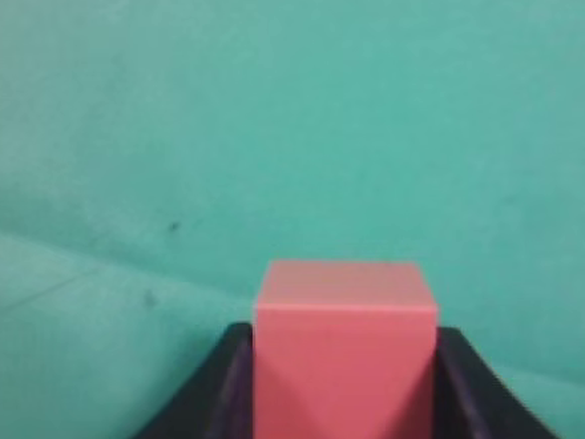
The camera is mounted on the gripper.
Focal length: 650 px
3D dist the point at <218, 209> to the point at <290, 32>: 6.0 centimeters
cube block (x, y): <345, 358>
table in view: yes
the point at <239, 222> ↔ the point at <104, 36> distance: 7.1 centimeters
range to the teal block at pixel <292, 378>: not in frame
